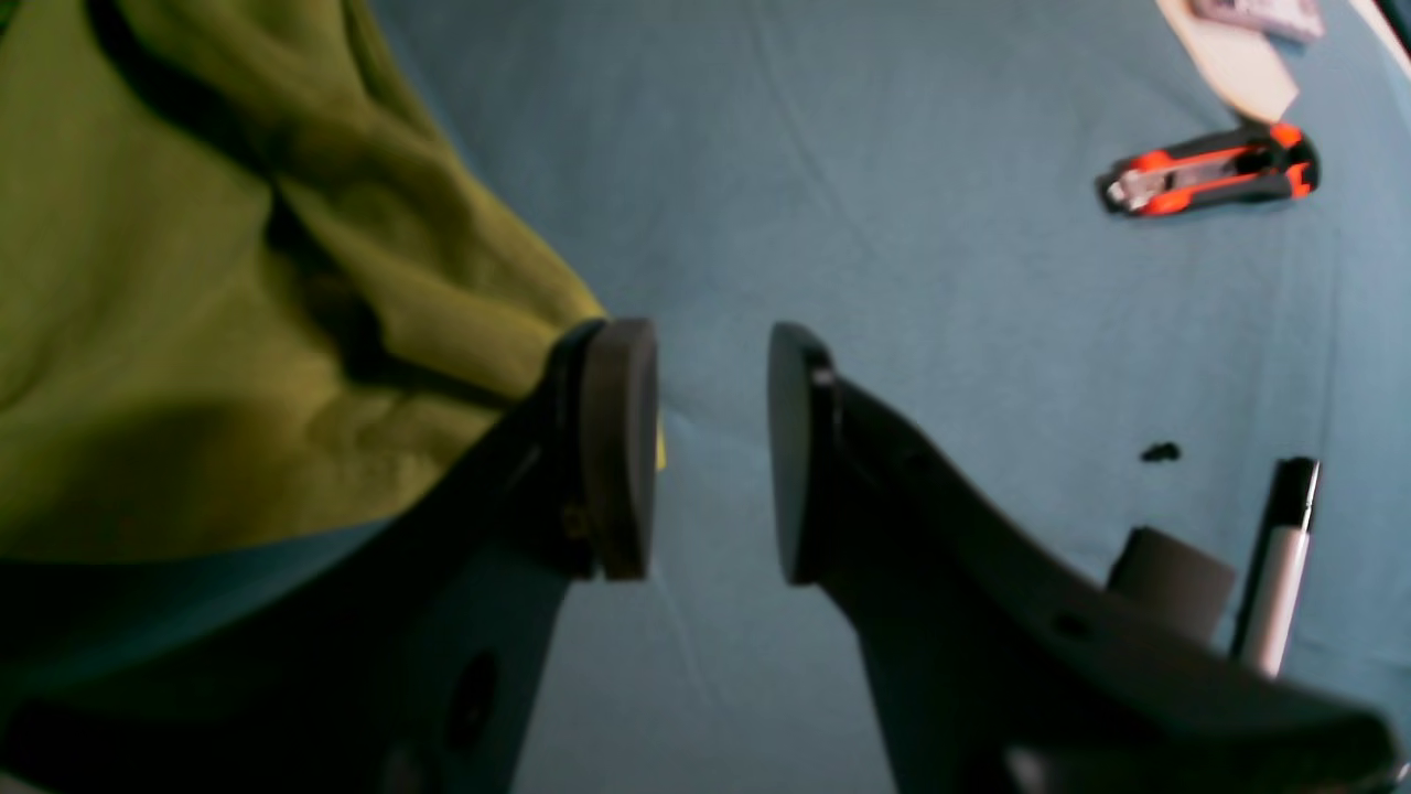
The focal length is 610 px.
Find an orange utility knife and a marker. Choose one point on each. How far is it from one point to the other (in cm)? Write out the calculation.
Orange utility knife: pixel (1212, 178), depth ≈ 30.7 cm
Marker: pixel (1279, 564), depth ≈ 30.0 cm
Gap in the image plane ≈ 19.9 cm
Depth gap = 30.7 - 30.0 = 0.7 cm
Distance = sqrt(gap in the image plane^2 + depth gap^2) = sqrt(19.9^2 + 0.7^2) = 19.9 cm
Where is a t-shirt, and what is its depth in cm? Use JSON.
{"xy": [165, 330], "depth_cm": 15.4}
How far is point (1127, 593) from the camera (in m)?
0.270
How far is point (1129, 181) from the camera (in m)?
0.293
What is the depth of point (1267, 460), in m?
0.322
